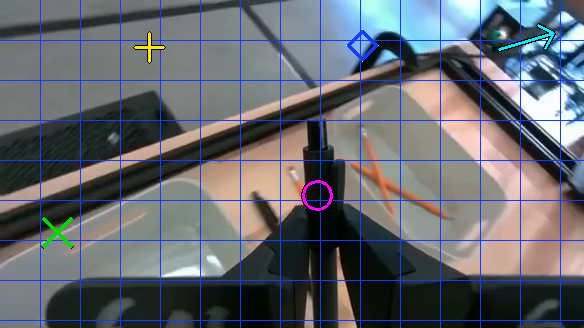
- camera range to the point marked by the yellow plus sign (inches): 58.9
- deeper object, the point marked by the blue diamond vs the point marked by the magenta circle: point marked by the blue diamond
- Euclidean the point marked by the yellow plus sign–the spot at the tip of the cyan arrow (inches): 111.2
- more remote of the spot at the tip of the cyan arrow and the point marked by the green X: spot at the tip of the cyan arrow
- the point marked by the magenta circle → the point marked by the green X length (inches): 10.4
